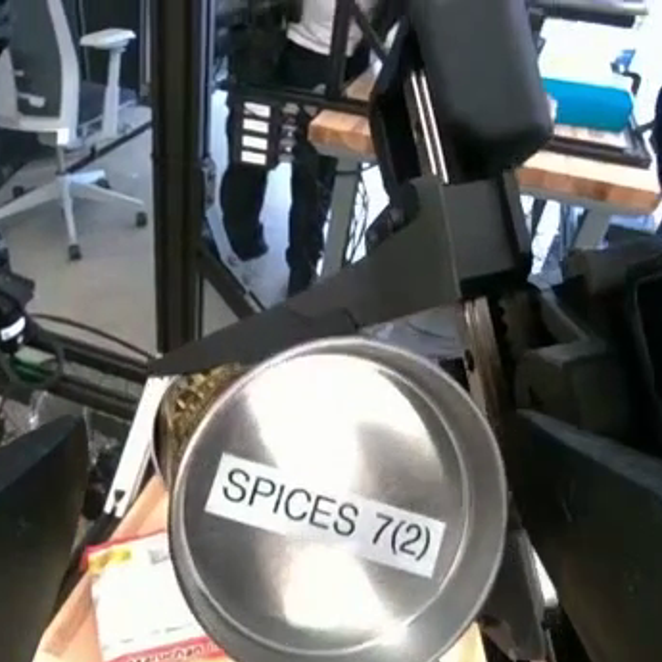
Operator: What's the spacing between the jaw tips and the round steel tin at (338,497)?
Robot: It measures 2.0 cm.
